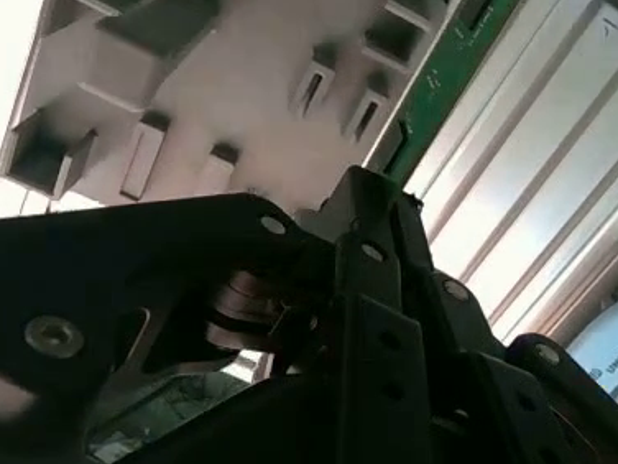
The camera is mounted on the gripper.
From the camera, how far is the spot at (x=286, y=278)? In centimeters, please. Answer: I'd estimate 11.5cm.
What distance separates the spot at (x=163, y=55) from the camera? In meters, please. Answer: I'd estimate 0.263m.
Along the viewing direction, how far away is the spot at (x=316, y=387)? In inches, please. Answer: Approximately 3.5in.
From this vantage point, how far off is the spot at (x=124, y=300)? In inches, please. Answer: 3.4in, roughly.
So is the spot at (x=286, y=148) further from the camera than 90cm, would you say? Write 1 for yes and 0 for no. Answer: 0
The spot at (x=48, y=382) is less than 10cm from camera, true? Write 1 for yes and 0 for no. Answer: 1
